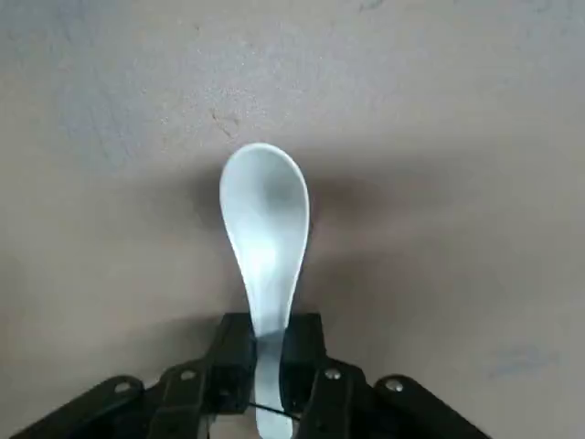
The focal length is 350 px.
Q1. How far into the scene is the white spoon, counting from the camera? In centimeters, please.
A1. I'd say 14.5 cm.

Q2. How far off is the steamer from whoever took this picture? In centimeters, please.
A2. I don't see the steamer anywhere in the frame.

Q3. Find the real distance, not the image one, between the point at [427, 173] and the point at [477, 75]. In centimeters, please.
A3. Roughly 4.4 cm in a straight line.

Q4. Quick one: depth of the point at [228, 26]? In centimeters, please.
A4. 13.9 cm or so.

